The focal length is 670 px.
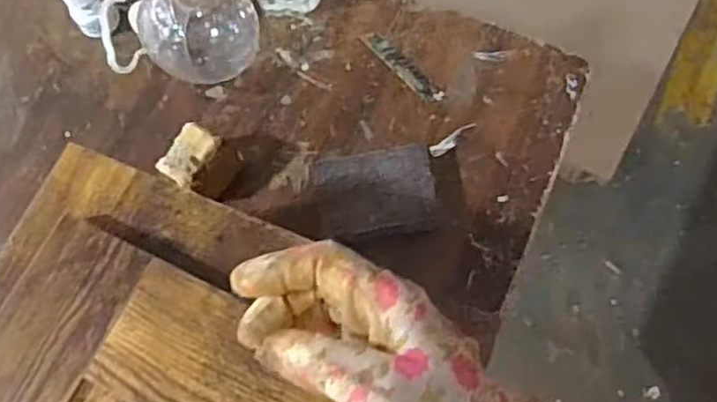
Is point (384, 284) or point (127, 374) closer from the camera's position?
point (384, 284)

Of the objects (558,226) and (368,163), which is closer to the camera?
(368,163)

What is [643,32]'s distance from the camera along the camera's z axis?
1329 mm

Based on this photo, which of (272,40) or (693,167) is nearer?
(272,40)

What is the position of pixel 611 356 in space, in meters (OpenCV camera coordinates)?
(0.479, 0.294, 1.282)

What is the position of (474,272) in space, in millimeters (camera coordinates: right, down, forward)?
(95, 59, 558)

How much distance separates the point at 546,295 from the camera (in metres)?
1.34

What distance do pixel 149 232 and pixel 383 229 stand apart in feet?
0.70

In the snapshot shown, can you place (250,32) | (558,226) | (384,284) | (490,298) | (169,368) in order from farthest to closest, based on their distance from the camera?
(558,226), (250,32), (490,298), (169,368), (384,284)

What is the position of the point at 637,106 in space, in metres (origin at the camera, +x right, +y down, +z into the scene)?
(0.554, -0.189, 1.345)

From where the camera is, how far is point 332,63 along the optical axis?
62.8 cm

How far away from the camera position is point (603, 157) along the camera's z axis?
4.479 feet

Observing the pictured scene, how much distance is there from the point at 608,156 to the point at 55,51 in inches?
42.25

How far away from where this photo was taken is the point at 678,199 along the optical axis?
1.41 metres

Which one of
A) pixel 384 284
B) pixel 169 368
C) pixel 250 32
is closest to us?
pixel 384 284

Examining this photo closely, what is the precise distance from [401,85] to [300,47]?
0.10 m

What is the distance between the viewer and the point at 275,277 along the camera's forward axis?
0.987 feet

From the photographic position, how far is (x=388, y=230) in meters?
0.55

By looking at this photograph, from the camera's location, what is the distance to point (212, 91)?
2.049 ft

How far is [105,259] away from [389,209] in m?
0.25

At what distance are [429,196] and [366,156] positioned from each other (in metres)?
0.07

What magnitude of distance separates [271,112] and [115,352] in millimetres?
316

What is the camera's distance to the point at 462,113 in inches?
23.94
